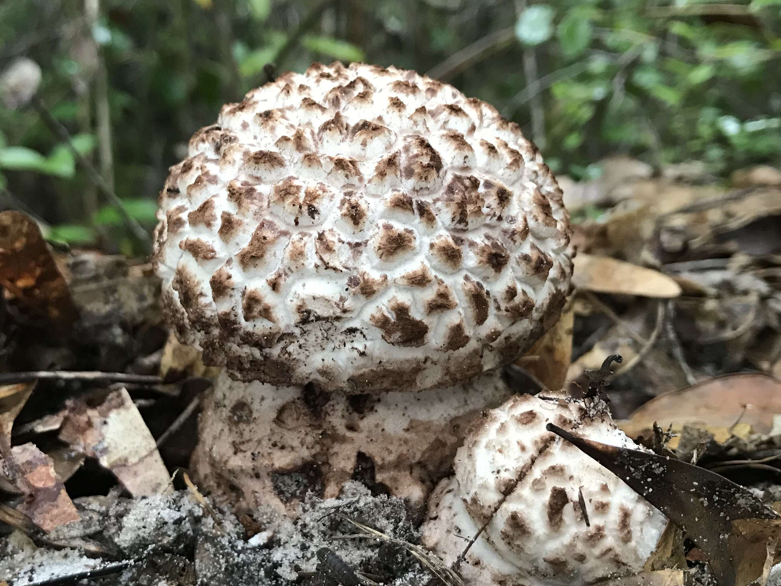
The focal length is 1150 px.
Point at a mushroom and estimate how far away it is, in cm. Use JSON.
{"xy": [356, 264], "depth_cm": 28.0}
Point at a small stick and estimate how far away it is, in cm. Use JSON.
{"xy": [71, 377], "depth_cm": 35.0}
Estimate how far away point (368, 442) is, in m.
0.307
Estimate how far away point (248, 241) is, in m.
0.288
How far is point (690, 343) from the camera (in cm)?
39.8
